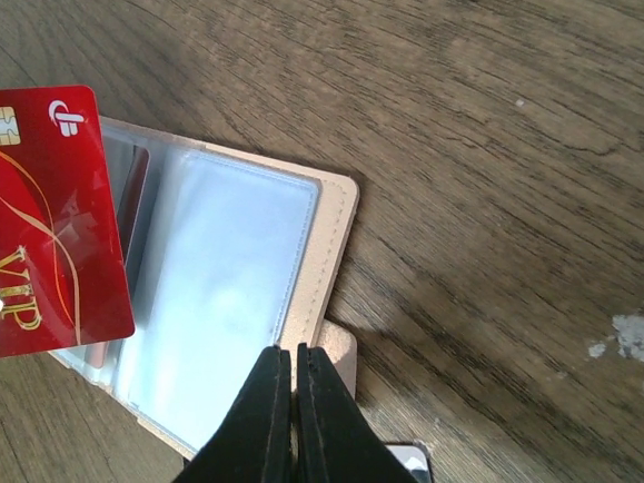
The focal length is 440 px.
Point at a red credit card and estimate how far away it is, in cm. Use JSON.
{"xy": [19, 174], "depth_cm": 12.9}
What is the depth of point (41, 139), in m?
0.128
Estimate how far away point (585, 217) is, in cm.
9.7
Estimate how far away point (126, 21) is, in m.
0.181
